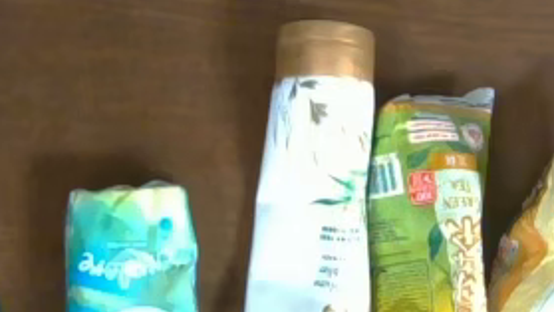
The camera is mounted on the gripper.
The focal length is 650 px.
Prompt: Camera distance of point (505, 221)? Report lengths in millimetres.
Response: 346 millimetres

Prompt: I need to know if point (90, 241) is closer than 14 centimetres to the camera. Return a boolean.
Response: False

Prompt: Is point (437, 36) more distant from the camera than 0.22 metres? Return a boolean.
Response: True

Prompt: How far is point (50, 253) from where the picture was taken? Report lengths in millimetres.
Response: 307 millimetres

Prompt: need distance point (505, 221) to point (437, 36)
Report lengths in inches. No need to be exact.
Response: 4 inches

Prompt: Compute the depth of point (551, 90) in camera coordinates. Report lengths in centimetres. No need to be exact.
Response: 36 centimetres

